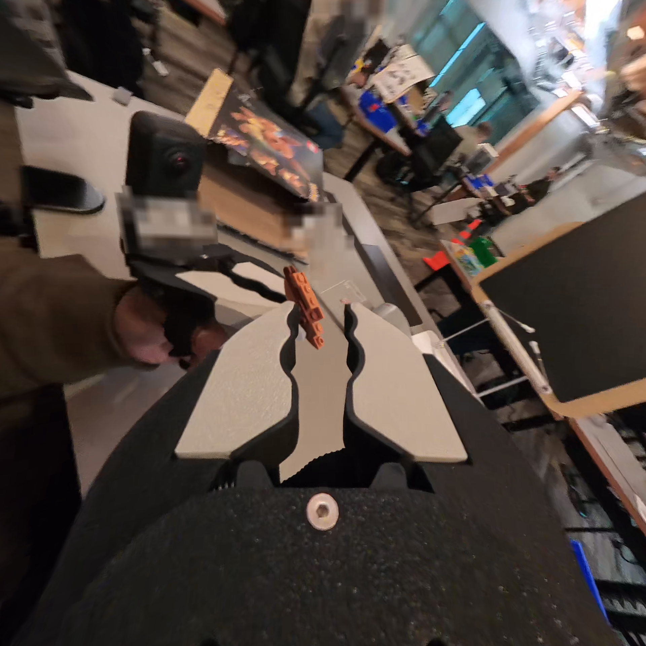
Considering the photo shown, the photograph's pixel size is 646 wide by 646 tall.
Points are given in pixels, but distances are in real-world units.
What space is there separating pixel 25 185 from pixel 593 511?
14.993 feet

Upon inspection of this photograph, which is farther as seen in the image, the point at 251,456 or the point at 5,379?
the point at 5,379

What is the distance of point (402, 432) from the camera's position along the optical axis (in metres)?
0.069

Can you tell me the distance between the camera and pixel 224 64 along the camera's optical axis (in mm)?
2721

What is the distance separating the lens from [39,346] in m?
0.217

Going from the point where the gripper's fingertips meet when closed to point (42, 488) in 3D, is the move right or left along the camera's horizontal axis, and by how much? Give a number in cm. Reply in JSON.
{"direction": "left", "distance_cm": 30.6}

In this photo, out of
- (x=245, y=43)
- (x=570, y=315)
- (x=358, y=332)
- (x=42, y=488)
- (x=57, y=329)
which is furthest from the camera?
(x=245, y=43)

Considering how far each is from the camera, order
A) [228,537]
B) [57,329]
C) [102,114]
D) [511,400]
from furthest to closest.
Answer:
[511,400], [102,114], [57,329], [228,537]

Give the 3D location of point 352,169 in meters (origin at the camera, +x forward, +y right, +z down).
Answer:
(2.520, 0.274, -1.428)

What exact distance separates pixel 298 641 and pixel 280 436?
0.122 feet

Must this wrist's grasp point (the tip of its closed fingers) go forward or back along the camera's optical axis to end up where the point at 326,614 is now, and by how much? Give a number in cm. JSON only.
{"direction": "back", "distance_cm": 10.5}

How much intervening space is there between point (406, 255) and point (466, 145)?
64.13 inches

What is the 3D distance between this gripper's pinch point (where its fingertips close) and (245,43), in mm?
3392

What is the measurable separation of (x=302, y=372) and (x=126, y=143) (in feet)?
1.444

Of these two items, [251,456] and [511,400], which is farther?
[511,400]

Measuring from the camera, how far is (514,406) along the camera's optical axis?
2.988 meters

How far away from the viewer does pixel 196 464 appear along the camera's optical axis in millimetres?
61

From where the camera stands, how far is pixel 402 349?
97 millimetres

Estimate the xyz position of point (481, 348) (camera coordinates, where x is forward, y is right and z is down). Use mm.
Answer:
(1857, 1087, 172)

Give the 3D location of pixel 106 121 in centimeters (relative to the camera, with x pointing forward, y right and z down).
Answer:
(41.1, -32.9, -30.6)

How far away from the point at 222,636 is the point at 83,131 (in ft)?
1.844

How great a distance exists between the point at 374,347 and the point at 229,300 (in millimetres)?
99

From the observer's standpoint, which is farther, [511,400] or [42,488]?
[511,400]

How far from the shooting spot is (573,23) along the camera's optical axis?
415.8 centimetres

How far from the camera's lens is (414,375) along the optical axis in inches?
3.39

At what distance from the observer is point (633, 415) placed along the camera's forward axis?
2188 millimetres

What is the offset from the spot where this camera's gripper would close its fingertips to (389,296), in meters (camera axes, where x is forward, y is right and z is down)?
(0.533, 0.167, -0.057)
